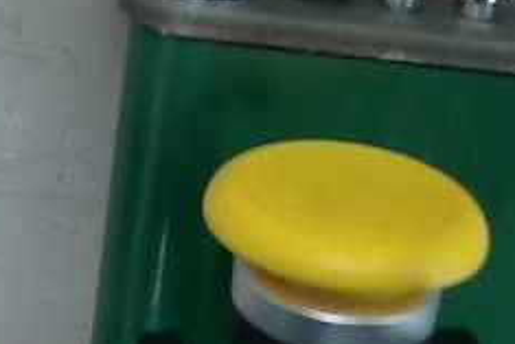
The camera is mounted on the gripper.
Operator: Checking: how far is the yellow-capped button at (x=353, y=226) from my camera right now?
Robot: 139 mm from the camera.
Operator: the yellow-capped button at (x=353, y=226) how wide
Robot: Best guess: 39 mm.
